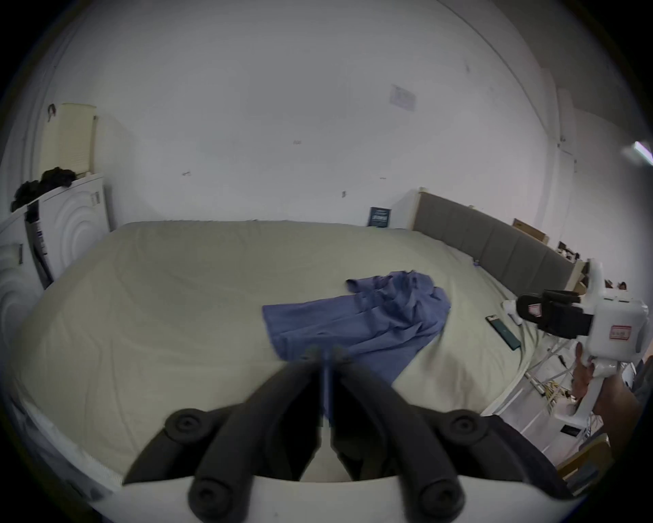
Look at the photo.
Input: Say whether the spot at pixel (294,171) sits closer to the lens than the spot at pixel (420,397) does. True or false?
Output: false
Input: Tell me how far into the scene the spot at pixel (244,378) sits, measured from the camera. Tell me briefly.
Output: The spot at pixel (244,378) sits about 26.5 cm away.
Input: If you measured from the camera, would the spot at pixel (428,209) or the spot at pixel (447,190) be closer? Tell me briefly.
Output: The spot at pixel (428,209) is closer to the camera.
